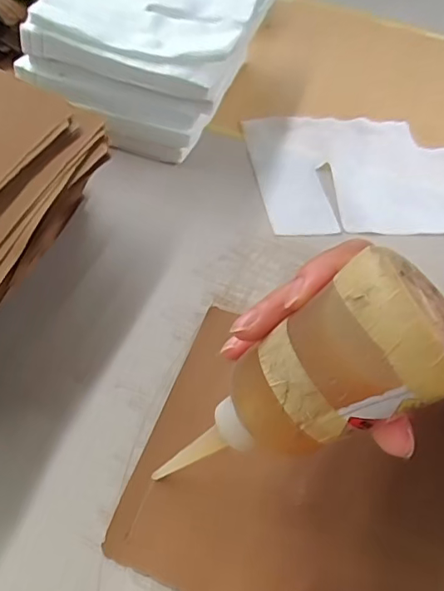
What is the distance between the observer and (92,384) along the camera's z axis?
328 mm

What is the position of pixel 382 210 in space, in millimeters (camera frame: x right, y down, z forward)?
(144, -76, 492)

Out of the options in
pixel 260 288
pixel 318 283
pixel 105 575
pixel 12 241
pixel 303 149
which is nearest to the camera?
pixel 318 283

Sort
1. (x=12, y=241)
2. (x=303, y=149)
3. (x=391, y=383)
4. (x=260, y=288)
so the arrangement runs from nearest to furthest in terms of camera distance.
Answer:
(x=391, y=383) < (x=12, y=241) < (x=260, y=288) < (x=303, y=149)

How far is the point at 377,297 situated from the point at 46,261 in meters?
0.280

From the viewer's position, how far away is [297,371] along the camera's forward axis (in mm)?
215

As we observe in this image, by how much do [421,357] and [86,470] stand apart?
0.656ft

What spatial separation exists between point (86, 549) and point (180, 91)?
1.179 ft

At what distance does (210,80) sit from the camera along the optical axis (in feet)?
1.490

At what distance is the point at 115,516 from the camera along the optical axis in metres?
0.279

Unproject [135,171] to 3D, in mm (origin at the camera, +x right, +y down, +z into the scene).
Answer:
(-82, -115, 482)

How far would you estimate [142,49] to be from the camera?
0.442 metres

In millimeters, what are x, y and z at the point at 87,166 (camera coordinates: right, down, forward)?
(-89, -85, 337)

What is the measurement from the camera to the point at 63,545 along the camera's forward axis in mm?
263

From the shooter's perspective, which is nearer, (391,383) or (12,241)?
(391,383)

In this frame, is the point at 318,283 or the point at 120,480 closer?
the point at 318,283

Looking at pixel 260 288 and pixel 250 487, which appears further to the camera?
pixel 260 288

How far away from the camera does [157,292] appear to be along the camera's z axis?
0.393 m

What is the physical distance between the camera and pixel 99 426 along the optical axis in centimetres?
31.1

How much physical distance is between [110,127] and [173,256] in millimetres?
150

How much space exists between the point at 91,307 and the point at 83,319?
13mm

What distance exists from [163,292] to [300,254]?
4.81 inches

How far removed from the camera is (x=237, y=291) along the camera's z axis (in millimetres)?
404
